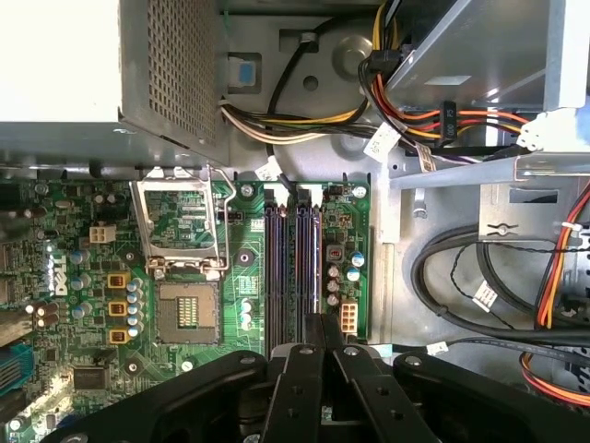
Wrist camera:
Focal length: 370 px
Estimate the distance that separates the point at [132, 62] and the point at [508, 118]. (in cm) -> Roughly 20.5 cm.
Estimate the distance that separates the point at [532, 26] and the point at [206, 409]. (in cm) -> Roughly 15.3 cm.
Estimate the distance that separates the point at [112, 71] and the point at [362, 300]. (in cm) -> Roughly 19.5 cm.
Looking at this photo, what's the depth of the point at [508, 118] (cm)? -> It's roughly 21.1 cm from the lens.
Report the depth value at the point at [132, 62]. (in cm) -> It's 9.6 cm away.
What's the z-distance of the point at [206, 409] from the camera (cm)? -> Estimated at 9.6 cm.
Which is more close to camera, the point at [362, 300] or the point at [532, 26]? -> The point at [532, 26].
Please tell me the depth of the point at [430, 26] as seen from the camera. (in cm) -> Somewhere near 13.2 cm.
